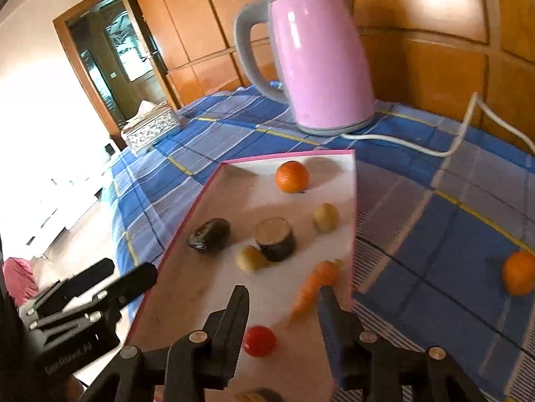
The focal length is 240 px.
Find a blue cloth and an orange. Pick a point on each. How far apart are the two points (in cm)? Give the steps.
Blue cloth: pixel (440, 224), depth: about 20.4 cm
Orange: pixel (290, 175), depth: about 26.0 cm
Offset in the image plane: about 16.2 cm
Depth offset = 26.0 - 20.4 = 5.6 cm
Total distance = sqrt(offset in the image plane^2 + depth offset^2) = sqrt(16.2^2 + 5.6^2) = 17.1 cm
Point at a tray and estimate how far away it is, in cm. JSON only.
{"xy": [194, 285], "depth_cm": 23.0}
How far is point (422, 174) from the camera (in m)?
0.25
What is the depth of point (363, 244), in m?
0.21
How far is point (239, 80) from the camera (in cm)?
73.2
